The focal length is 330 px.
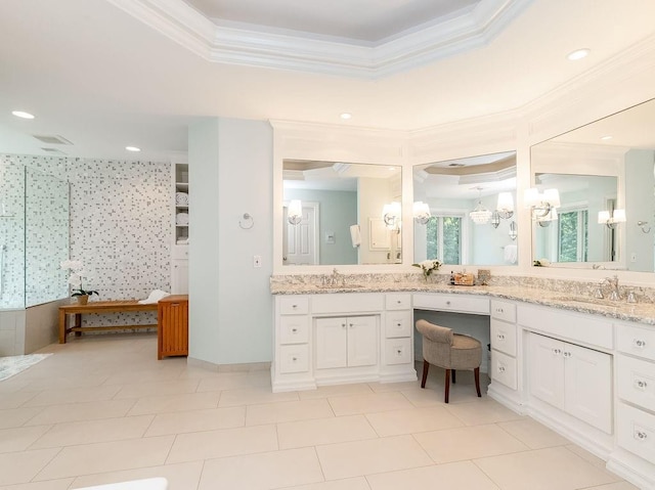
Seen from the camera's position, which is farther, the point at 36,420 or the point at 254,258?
the point at 254,258

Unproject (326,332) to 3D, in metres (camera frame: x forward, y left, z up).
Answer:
(3.00, 0.00, -0.80)

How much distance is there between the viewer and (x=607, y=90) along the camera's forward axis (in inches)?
94.0

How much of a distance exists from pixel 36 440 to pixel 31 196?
142 inches

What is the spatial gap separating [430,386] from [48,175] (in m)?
5.54

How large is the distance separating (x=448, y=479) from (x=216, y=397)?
1.89 metres

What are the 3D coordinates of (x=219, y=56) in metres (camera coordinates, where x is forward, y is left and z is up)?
(2.35, 0.77, 1.34)

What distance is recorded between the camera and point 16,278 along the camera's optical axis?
4.41 meters

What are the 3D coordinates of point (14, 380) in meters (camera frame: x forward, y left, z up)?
(3.15, 2.99, -1.29)

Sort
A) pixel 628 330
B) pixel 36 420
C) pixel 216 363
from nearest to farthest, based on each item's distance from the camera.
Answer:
1. pixel 628 330
2. pixel 36 420
3. pixel 216 363

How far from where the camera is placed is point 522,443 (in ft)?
6.88

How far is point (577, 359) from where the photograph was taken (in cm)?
208

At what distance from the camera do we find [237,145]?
3443 mm

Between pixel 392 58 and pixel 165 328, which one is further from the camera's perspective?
pixel 165 328

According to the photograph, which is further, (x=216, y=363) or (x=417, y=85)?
(x=216, y=363)

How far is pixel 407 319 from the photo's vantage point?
3.14 meters

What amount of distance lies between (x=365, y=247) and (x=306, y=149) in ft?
4.05

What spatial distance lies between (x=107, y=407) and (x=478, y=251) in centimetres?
362

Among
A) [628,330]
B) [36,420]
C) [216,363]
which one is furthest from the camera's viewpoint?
[216,363]

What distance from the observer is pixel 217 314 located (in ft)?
11.1

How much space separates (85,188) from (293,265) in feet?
12.0

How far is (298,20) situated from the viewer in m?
2.27

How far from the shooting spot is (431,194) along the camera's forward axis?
3.64m
